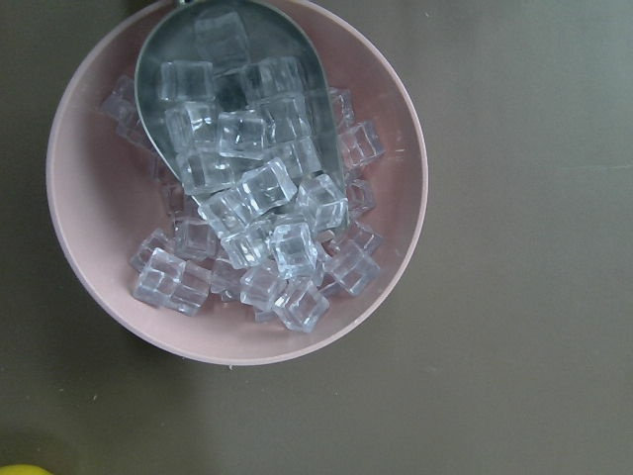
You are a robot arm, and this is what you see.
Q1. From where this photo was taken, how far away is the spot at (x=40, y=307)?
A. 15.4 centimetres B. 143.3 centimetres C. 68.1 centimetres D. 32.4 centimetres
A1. D.

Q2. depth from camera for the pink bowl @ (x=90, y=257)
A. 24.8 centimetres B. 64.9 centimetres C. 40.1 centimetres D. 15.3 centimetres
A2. A.

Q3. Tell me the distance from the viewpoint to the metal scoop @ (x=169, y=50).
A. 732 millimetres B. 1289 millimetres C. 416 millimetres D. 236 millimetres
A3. D.

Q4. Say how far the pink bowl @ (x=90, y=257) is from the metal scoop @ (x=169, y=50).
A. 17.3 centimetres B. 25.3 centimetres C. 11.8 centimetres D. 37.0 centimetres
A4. C.

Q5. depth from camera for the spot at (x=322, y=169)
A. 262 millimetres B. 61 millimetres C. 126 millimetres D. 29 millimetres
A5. A.

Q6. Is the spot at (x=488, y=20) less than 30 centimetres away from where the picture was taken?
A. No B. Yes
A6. A.

